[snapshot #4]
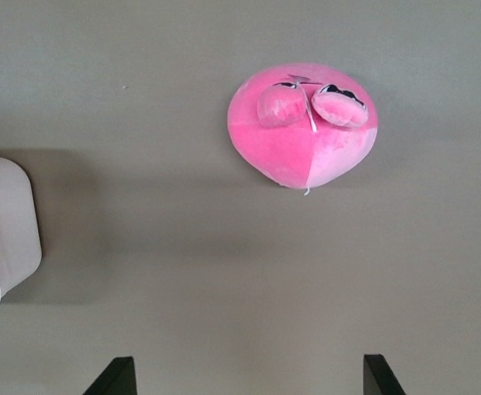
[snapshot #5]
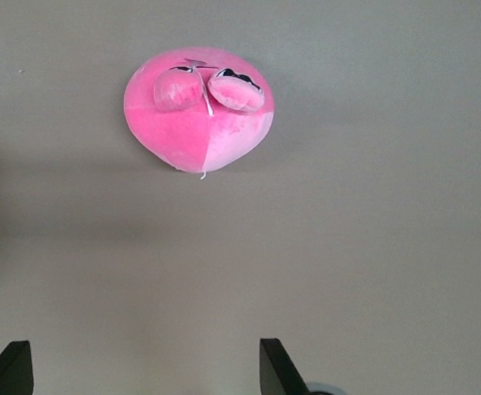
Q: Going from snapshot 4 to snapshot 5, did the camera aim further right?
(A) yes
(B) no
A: A
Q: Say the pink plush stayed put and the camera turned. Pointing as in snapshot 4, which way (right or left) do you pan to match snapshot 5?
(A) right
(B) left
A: A
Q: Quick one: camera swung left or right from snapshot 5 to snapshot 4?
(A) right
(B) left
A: B
